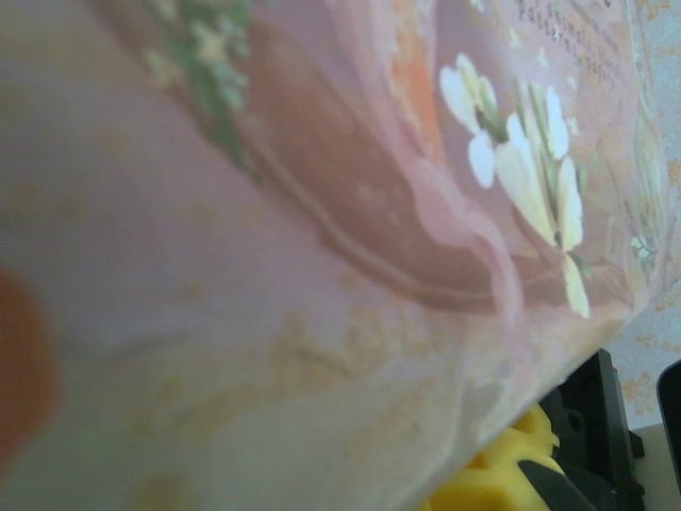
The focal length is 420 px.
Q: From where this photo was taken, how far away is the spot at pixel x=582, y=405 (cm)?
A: 14.4
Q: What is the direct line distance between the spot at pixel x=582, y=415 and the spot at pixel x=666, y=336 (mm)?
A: 504
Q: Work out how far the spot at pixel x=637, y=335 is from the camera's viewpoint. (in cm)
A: 53.9
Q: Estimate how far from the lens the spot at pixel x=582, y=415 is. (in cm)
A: 14.1
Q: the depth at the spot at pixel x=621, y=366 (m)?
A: 0.553
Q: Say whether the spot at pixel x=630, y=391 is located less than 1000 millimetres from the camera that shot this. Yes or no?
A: yes
